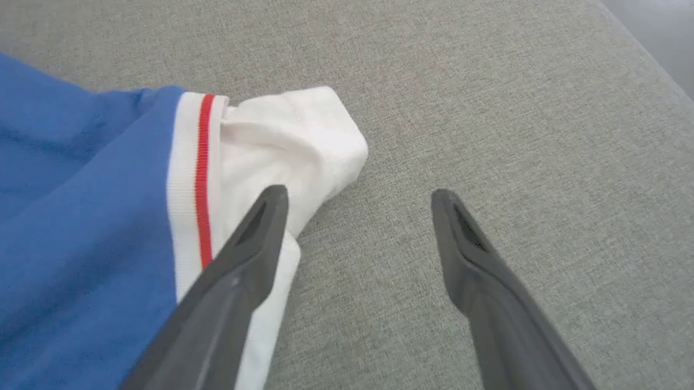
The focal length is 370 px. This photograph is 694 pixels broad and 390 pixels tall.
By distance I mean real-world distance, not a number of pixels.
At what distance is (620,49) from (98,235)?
27.4 cm

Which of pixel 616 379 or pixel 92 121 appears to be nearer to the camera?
pixel 616 379

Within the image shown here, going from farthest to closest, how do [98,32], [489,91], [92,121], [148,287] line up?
1. [98,32]
2. [489,91]
3. [92,121]
4. [148,287]

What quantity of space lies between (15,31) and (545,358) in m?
0.316

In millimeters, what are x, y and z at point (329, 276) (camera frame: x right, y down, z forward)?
(-7, 33, 156)

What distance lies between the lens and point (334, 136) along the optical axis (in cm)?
14.0

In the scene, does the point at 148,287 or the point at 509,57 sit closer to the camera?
the point at 148,287

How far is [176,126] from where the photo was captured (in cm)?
14.1

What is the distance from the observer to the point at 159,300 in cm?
13.6

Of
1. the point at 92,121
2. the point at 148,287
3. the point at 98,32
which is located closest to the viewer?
the point at 148,287

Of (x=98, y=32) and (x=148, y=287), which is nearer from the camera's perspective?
(x=148, y=287)

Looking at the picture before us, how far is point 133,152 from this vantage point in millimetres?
137

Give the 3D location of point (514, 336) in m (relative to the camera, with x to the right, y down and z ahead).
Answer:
(0.029, 0.025, 0.068)

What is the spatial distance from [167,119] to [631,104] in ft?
0.741

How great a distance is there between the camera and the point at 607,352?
0.491 feet

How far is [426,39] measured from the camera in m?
0.207

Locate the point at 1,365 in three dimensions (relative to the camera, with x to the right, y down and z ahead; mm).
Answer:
(-120, 59, 129)

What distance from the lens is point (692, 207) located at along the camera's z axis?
17.1 cm

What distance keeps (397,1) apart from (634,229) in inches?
6.83

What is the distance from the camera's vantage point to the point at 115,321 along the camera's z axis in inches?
5.32

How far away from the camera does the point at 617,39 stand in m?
0.210

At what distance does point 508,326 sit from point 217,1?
23.6cm

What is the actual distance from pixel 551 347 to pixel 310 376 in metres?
0.102
